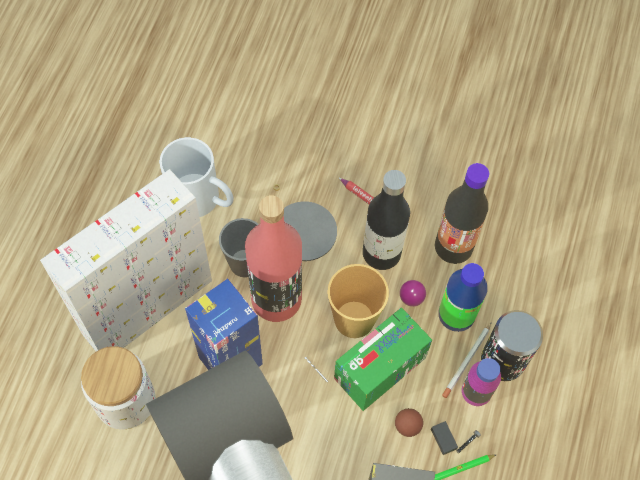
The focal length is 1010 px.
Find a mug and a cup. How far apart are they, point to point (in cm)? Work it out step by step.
Mug: at (193, 167), depth ~ 157.4 cm
Cup: at (357, 299), depth ~ 149.8 cm
Gap across the image ~ 32.4 cm
Depth gap = 157.4 - 149.8 = 7.6 cm
Straight-line distance = sqrt(gap across the image**2 + depth gap**2) = sqrt(32.4**2 + 7.6**2) = 33.3 cm
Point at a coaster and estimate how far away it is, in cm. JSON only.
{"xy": [312, 228], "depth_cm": 155.6}
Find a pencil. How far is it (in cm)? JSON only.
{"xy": [466, 361], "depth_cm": 146.4}
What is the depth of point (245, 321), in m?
1.281
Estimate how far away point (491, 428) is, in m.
1.430
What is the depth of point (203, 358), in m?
1.426
